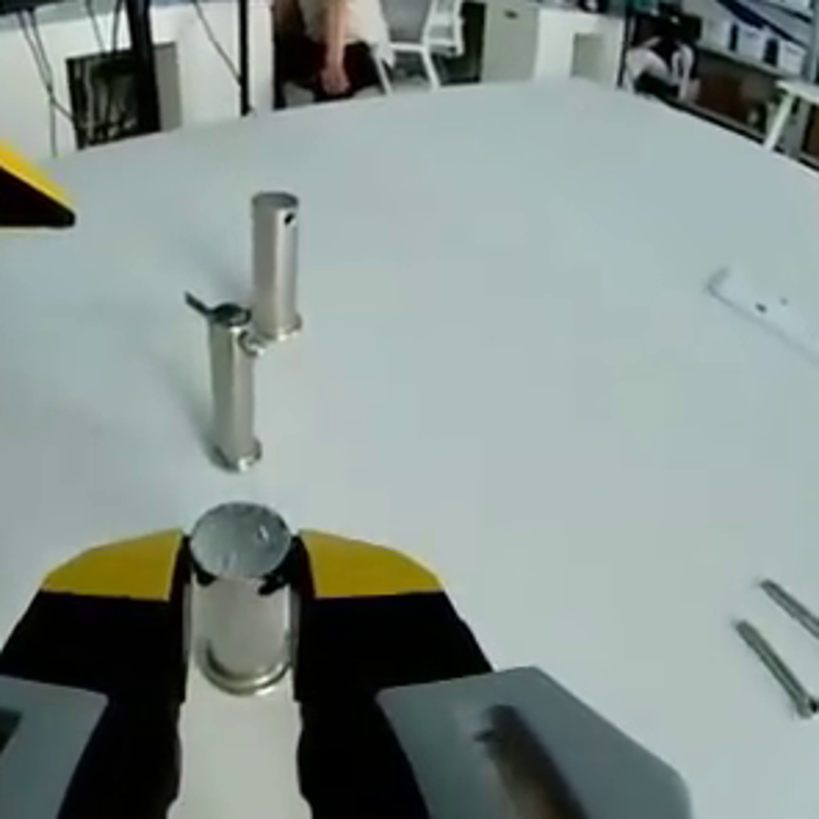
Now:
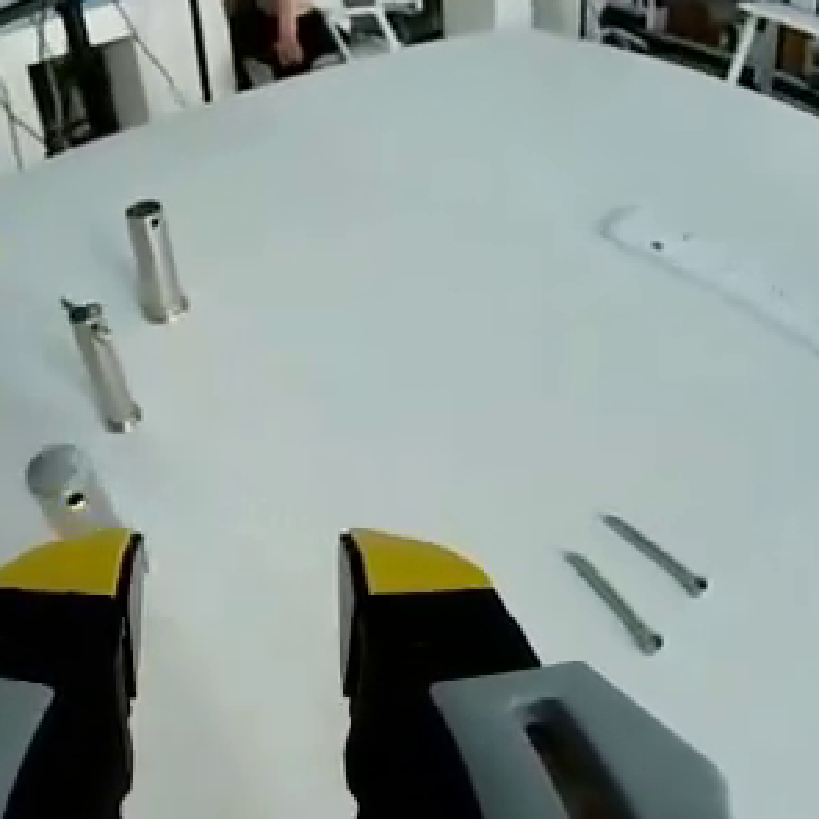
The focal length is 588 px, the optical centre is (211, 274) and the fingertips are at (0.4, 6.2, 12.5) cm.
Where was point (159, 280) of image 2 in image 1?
[276, 290]
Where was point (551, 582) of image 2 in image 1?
[719, 649]
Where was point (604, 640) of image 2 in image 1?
[767, 707]
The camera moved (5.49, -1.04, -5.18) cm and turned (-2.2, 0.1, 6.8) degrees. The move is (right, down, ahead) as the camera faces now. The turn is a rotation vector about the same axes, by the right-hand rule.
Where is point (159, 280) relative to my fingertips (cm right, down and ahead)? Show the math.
Match in image 1: (276, 290)
Lens distortion: small
Corrected for the turn = (276, 290) rotated by (2.2, -0.1, -6.8) degrees = (275, 260)
Parallax in x = 275 - 159 = 116 px
Pixels from centre = 275 - 211 = 64 px
Depth = (focal length * move right - pixels from centre * move ahead) / parallax = (588 * 5.49 - 64 * (-5.18)) / 116 = (3228.12 - (-331.52)) / 116 = 3559.64 / 116 = 30.7 cm
Right of the camera = (x - centre x) * depth / focal length = (159 - 211) * 30.7 / 588 = -2.7 cm
Down from the camera = (y - centre y) * depth / focal length = (280 - 274) * 30.7 / 588 = 0.3 cm
From the fingertips = (right, down, depth) - fingertips = (-2.7, 0.3, 30.7) - (0.4, 6.2, 12.5) = (-3.1, -5.9, 18.2) cm
Between the fingers? no
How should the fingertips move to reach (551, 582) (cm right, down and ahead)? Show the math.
Match in image 1: (719, 649)
Lens distortion: too large to triangulate
Depth by eye ~ 15.6 cm
Right of the camera ~ 11.7 cm
Down from the camera ~ 10.6 cm
From the fingertips = (right, down, depth) - fingertips = (11.7, 10.6, 15.6) - (0.4, 6.2, 12.5) = (11.3, 4.4, 3.1) cm
Between the fingers? no
